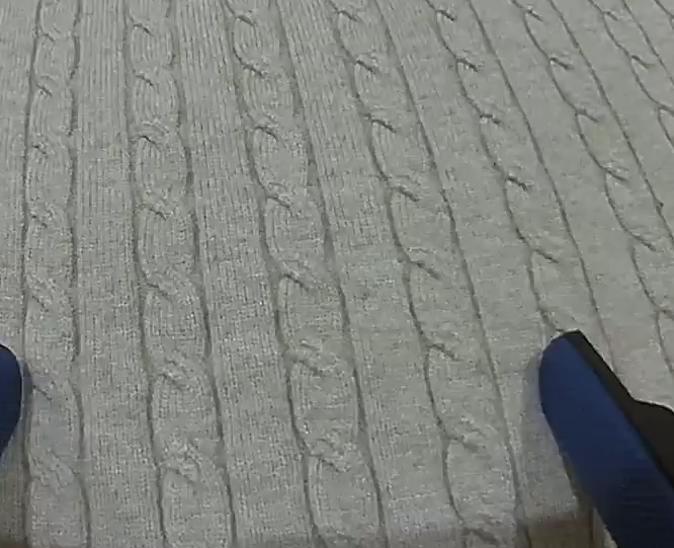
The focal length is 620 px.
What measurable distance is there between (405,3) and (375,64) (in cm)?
2.5

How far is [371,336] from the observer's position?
0.389 feet

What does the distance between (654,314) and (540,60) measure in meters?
0.073

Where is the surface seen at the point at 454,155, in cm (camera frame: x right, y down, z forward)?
(2.7, -2.6, 13.7)

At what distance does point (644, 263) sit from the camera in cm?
12.9

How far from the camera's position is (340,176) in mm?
132

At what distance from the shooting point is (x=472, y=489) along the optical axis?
0.110 m

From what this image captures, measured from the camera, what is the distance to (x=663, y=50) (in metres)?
0.158

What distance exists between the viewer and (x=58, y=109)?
0.134 m

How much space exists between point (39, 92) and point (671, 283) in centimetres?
15.7

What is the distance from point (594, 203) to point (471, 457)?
0.211 ft

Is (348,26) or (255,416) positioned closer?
(255,416)

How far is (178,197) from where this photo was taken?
0.126 meters

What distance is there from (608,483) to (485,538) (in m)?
0.027

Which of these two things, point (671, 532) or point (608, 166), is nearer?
point (671, 532)

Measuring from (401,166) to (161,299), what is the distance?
58 millimetres

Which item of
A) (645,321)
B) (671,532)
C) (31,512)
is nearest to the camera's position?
(671,532)

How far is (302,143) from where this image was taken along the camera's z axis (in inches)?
5.31

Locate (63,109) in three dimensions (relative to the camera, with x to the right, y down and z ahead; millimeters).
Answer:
(-65, -38, 134)

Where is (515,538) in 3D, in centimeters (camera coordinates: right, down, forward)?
(3.3, 5.0, 10.6)

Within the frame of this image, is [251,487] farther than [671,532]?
Yes

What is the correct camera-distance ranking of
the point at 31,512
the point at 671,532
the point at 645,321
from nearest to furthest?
the point at 671,532, the point at 31,512, the point at 645,321

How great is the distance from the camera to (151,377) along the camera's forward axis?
0.368 feet
